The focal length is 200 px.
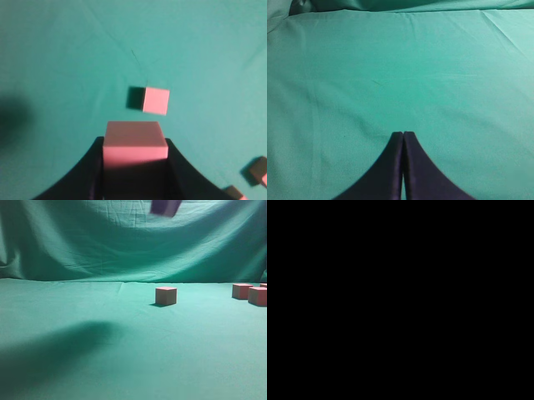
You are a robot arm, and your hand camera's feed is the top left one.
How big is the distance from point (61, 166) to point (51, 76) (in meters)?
0.124

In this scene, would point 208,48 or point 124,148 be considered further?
point 208,48

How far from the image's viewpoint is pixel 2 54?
27.6cm

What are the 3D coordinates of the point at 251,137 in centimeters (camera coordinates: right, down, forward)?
(16.9, 6.5, 29.9)

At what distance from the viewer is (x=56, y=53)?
0.923 ft

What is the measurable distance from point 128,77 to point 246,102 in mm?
174

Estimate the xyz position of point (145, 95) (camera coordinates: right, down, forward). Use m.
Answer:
(0.015, 0.004, 0.265)

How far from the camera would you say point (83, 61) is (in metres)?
0.284

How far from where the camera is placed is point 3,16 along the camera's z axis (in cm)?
27.7

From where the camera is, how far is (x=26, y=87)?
0.911 ft

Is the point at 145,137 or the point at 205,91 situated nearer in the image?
the point at 145,137

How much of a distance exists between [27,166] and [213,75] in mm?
287

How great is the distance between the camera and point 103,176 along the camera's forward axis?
0.100m

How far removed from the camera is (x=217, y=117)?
0.296m

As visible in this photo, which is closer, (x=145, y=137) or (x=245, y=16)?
(x=145, y=137)

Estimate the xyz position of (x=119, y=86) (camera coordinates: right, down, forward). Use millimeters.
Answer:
(-20, -9, 286)

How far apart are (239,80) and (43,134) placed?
0.286 m

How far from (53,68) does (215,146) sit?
25.3 cm

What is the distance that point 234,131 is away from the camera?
0.298 meters

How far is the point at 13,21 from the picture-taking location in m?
0.278

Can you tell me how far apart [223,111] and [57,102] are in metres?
0.234
